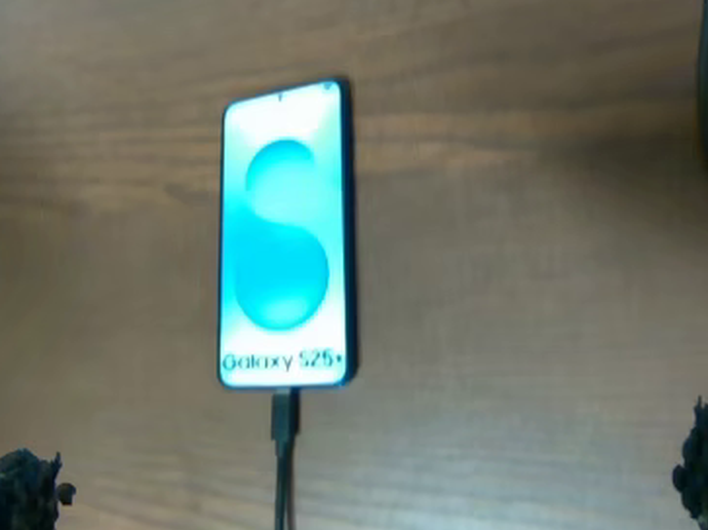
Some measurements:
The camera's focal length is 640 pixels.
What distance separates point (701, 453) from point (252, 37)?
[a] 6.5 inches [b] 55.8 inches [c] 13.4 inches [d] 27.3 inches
[c]
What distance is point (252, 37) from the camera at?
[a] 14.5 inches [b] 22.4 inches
[a]
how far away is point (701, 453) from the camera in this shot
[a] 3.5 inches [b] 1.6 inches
[a]
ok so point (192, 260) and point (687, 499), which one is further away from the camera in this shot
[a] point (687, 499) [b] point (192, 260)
[b]
